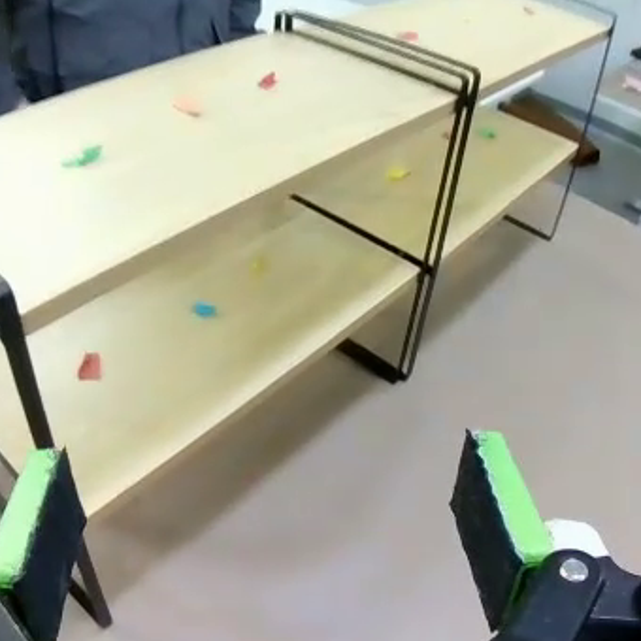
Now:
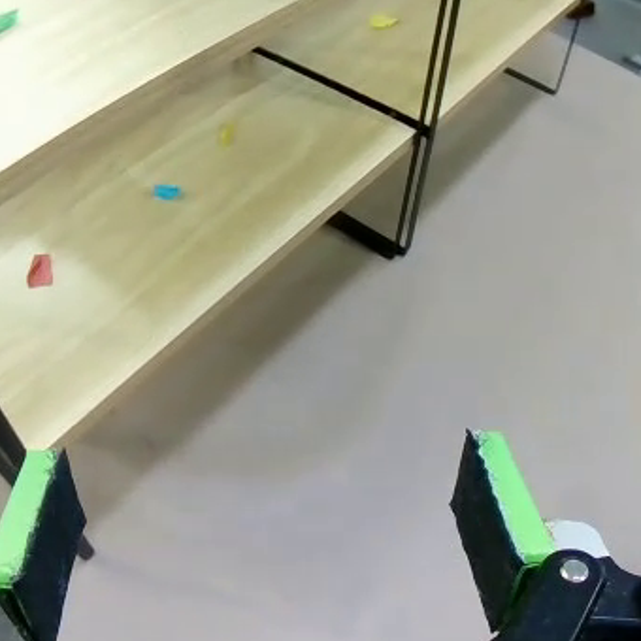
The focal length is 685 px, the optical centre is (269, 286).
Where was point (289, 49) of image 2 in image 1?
[314, 194]
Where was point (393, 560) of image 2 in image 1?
out of view
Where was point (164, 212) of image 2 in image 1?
[201, 326]
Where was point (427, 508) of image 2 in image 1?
[416, 601]
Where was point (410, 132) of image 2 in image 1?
[415, 271]
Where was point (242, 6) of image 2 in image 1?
[285, 159]
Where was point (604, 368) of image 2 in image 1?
[583, 485]
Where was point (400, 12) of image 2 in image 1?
[412, 164]
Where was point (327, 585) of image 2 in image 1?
out of view
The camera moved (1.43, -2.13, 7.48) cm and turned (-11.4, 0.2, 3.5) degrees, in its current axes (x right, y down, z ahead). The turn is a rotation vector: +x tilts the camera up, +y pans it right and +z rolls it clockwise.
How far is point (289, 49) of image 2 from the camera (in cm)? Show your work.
Match in image 1: (314, 194)
Lens distortion: too large to triangulate
Depth by eye ≈ 62.8 cm
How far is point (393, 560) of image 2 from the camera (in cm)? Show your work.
Match in image 1: out of view, so can't triangulate
Depth by eye ≈ 48.3 cm
